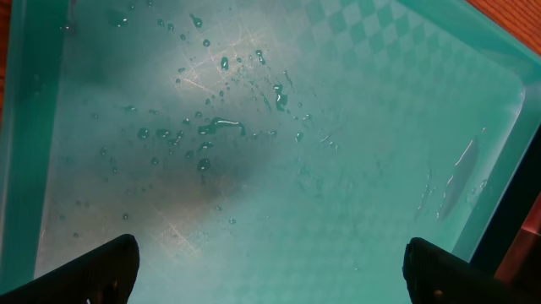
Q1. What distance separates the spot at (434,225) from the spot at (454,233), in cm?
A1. roughly 4.1 cm

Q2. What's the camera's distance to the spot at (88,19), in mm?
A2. roughly 126 mm

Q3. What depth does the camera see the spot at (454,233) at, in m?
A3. roughly 0.299 m

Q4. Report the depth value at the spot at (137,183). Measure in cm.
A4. roughly 15.7 cm

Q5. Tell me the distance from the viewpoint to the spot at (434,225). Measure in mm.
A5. roughly 280 mm

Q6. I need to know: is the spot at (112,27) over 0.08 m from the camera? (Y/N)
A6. Y

